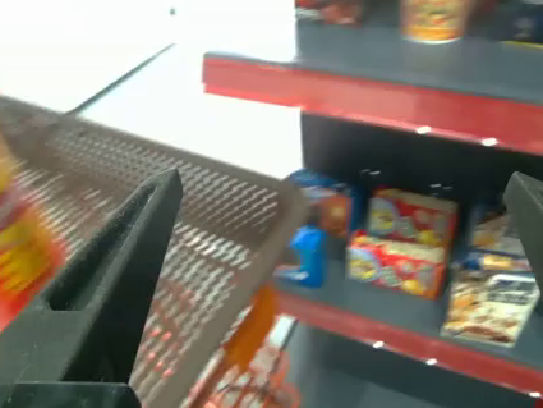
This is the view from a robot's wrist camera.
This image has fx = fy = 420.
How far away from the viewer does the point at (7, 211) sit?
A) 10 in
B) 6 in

A)

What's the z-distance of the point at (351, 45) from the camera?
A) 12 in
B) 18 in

B)

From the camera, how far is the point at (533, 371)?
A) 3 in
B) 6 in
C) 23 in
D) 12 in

C)

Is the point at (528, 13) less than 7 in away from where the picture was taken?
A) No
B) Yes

A)

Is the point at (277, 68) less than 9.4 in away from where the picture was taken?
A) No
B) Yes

A)

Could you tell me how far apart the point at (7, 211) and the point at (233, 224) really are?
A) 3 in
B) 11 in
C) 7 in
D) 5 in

C)

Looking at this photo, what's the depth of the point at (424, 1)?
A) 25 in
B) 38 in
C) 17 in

C)

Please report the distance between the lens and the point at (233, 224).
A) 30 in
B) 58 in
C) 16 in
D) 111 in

C)

